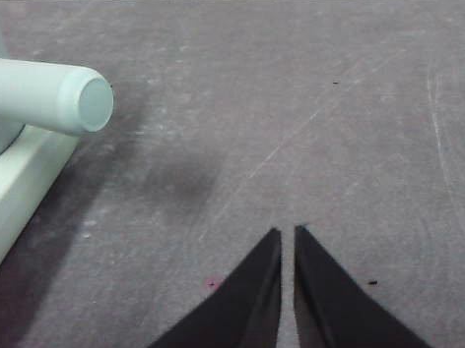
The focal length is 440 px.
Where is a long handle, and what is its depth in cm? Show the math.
Location: (57, 97)
Opposite edges: (33, 124), (40, 63)
Size in pixels = √((40 − 33)² + (124 − 63)²) = 61 px
Actual size ≈ 2.8 cm
Depth = focal length × actual size / size in pixels = 440 × 2.8 / 61 = 20.2 cm
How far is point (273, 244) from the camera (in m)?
0.109
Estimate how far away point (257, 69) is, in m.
0.473
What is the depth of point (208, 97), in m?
0.422
